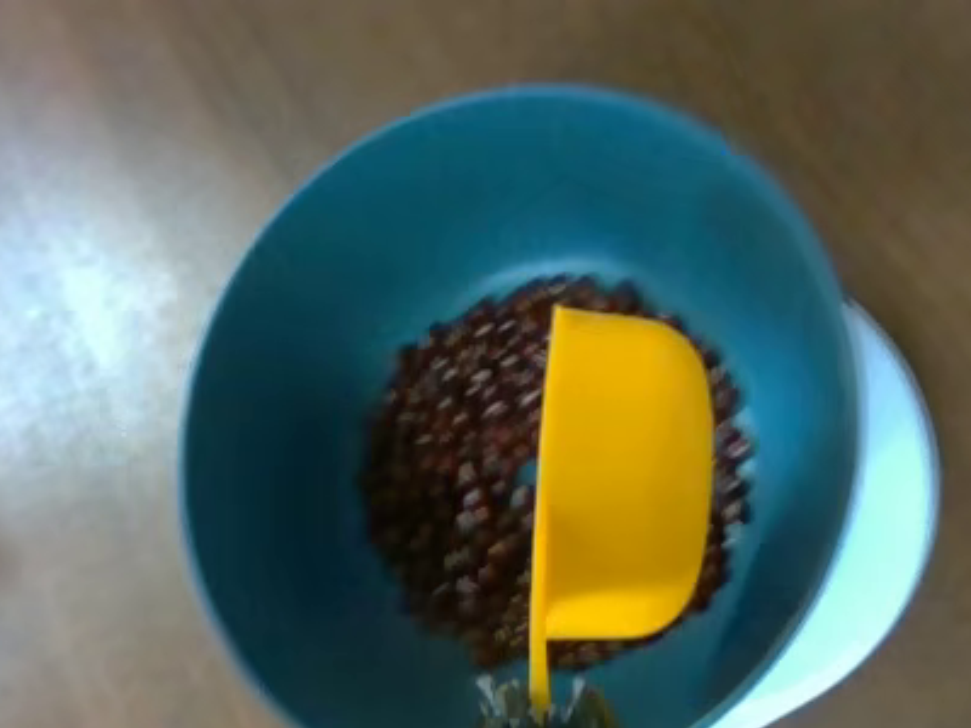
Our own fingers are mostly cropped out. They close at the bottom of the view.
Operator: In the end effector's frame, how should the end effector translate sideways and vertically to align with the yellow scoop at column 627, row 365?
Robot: Right by 1.2 centimeters / up by 2.4 centimeters.
